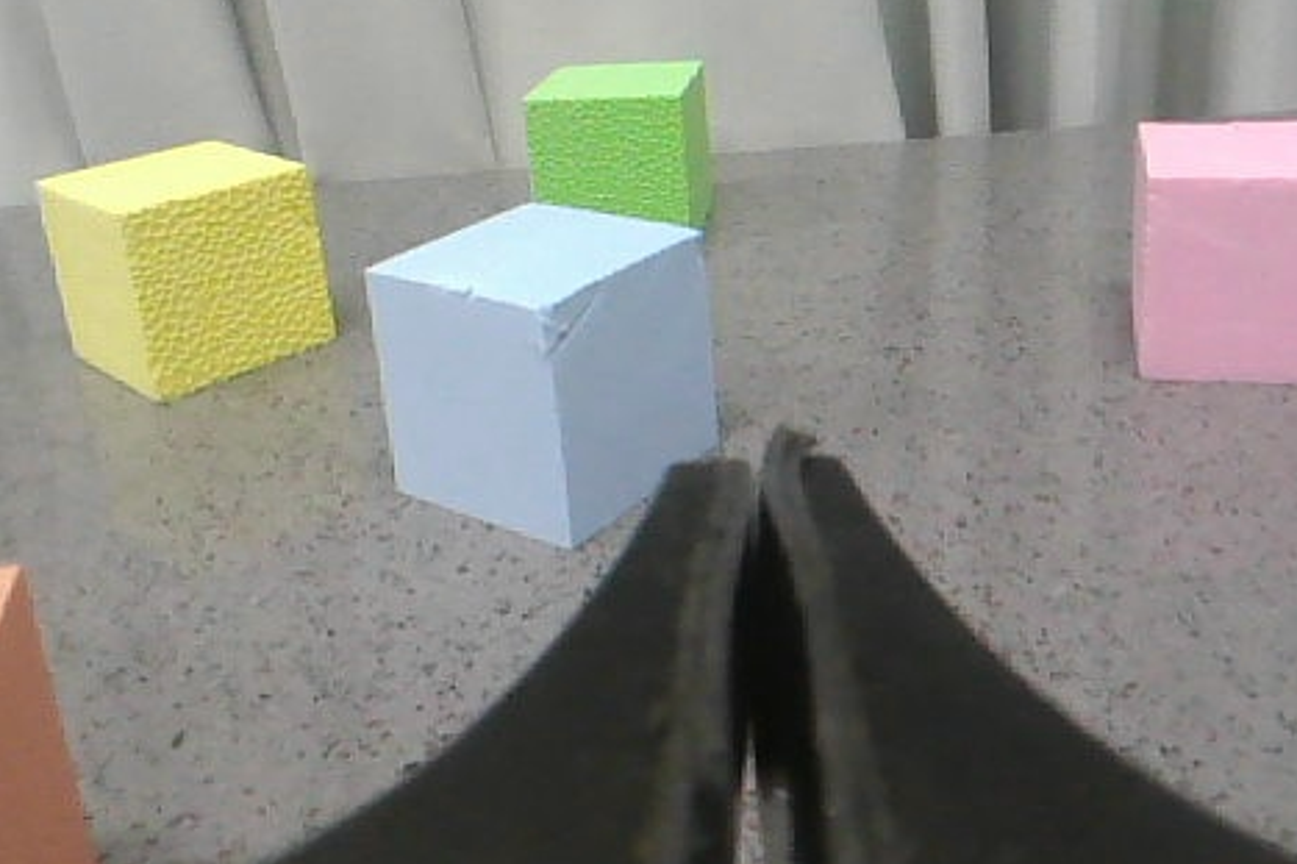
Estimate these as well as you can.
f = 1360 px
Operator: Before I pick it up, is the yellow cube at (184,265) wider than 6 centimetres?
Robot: Yes.
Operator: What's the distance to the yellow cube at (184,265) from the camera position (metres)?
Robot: ~0.409 metres.
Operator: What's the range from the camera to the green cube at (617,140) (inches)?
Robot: ~20.0 inches.
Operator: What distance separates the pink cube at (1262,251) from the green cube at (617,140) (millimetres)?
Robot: ~237 millimetres.
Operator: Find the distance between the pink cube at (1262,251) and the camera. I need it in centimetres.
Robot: ~36.6 centimetres.
